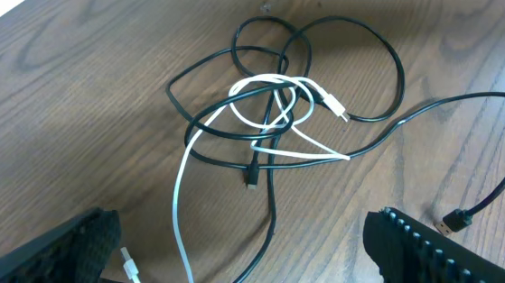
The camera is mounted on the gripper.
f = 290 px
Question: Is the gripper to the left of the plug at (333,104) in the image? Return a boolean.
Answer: true

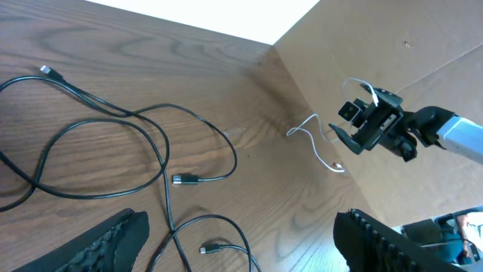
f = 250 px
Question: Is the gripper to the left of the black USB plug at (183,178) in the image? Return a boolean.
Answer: false

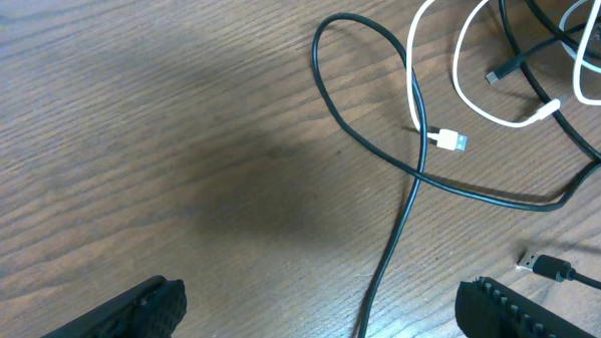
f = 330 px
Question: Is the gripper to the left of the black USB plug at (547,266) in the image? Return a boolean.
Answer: true

